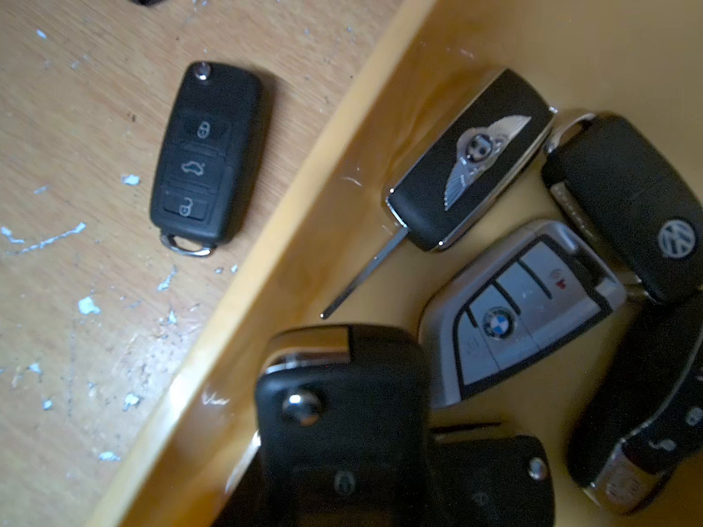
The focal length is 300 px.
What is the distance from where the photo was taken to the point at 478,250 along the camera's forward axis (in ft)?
0.393

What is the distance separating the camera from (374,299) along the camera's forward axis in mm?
119

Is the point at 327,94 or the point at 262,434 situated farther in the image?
the point at 327,94

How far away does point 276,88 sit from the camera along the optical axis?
12.3 centimetres

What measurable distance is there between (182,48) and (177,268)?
0.289ft

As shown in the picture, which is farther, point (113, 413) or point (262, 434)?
point (113, 413)

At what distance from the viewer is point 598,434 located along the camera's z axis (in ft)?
0.360

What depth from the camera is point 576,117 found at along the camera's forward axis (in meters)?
0.114

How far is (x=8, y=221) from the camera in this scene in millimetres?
118

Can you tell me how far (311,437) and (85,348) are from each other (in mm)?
118

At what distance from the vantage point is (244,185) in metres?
0.112

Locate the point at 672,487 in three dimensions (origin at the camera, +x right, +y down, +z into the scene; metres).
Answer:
(0.114, 0.074, 0.111)

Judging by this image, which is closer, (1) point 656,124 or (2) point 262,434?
(2) point 262,434

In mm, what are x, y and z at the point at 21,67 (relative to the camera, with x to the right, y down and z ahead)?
(-143, -79, 120)

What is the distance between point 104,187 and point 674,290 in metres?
0.219

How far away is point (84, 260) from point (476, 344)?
159mm

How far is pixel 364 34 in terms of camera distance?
0.124 m

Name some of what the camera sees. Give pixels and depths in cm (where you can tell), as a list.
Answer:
- BMW fob (517, 315): 10.5 cm
- car key (339, 411)
